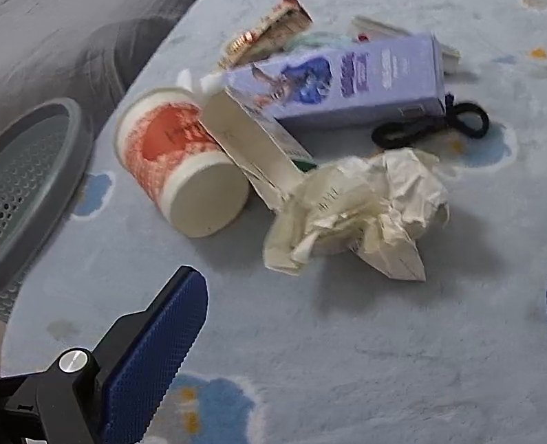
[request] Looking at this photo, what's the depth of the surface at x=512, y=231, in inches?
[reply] around 7.7 inches
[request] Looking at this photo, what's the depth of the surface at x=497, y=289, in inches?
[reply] around 7.1 inches
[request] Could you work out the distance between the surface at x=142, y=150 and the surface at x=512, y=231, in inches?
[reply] around 8.5 inches
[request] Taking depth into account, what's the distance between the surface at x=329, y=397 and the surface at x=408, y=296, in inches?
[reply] around 2.5 inches
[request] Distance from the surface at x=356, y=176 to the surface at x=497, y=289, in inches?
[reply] around 3.5 inches
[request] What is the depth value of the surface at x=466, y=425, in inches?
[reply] around 6.0 inches
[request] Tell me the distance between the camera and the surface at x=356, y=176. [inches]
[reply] around 8.0 inches
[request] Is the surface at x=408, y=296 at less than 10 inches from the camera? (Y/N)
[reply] Y
